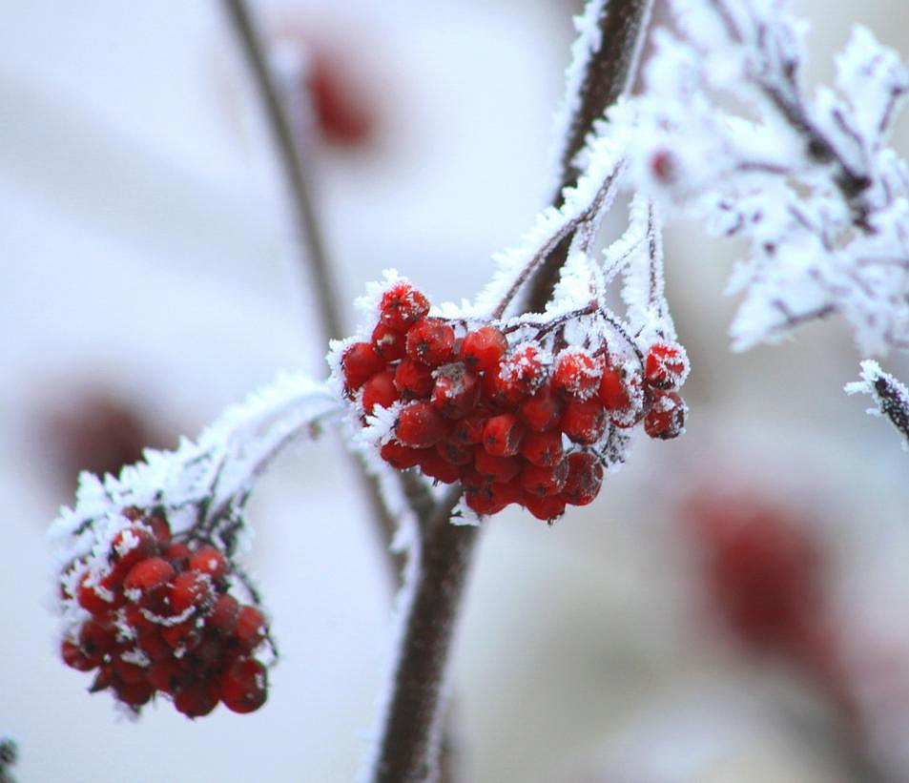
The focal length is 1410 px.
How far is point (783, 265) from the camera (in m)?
0.218
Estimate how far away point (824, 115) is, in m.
0.216
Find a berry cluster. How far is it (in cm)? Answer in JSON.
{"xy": [506, 403], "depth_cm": 22.3}
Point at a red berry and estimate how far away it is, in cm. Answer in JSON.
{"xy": [244, 686], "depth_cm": 25.0}
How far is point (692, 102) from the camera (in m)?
0.209
